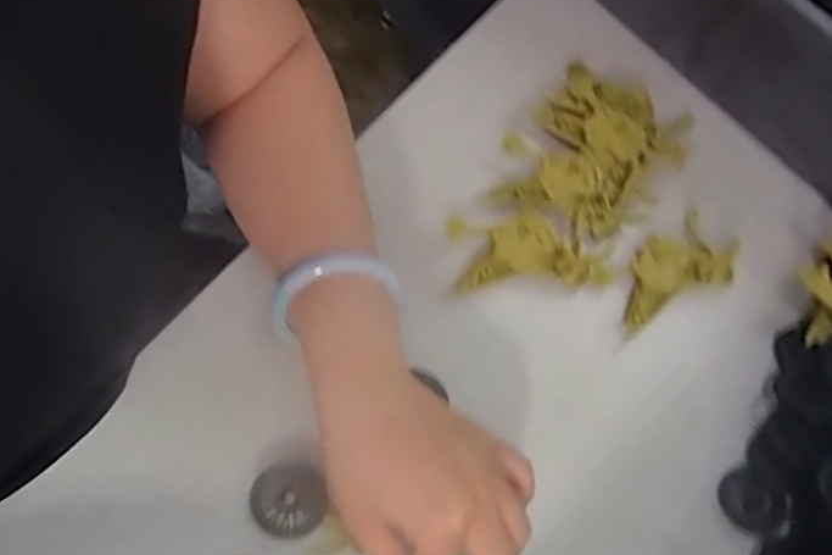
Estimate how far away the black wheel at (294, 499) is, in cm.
37.1
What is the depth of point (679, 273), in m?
0.46
